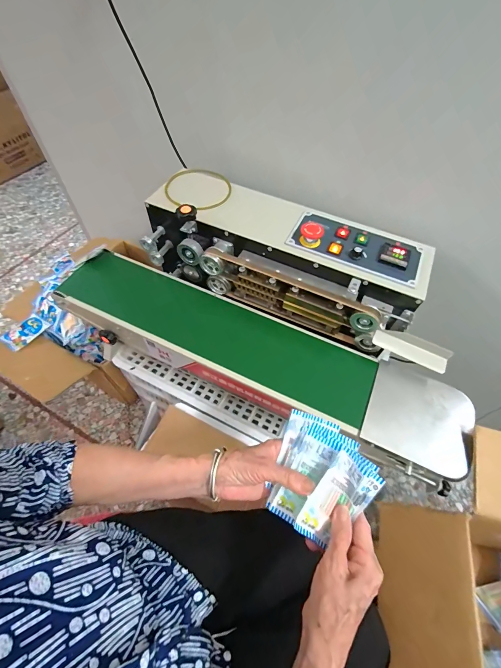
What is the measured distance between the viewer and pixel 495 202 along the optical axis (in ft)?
1.95

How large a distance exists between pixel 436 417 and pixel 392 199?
42.2 cm

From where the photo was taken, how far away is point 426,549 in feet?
1.42

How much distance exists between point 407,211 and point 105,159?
3.310 feet

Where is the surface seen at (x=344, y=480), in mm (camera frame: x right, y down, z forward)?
(104, 162, 337)

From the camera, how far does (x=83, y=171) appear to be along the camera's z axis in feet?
3.66

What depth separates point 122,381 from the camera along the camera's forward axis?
80.1 centimetres

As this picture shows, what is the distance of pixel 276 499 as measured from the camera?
0.36 m

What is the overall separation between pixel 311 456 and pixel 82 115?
1.07 meters

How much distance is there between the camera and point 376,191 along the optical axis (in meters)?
0.60

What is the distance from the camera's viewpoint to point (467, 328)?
72.8 centimetres

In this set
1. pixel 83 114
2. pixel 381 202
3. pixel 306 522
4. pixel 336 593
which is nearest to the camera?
pixel 336 593

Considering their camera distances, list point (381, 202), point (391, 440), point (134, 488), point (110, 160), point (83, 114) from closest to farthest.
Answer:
point (134, 488) → point (391, 440) → point (381, 202) → point (83, 114) → point (110, 160)

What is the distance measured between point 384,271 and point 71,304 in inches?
23.42

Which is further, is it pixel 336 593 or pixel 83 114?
pixel 83 114

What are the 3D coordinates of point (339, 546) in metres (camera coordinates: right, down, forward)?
(0.089, 0.211, 0.303)

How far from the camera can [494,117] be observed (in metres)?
0.52

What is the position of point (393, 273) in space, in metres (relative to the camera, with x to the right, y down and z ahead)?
(0.243, -0.103, 0.517)

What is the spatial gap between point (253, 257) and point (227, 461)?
0.36 metres

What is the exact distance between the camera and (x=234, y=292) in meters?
0.63

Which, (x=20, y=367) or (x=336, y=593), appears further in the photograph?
(x=20, y=367)

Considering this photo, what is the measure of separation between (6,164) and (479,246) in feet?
6.29

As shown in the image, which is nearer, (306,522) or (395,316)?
(306,522)
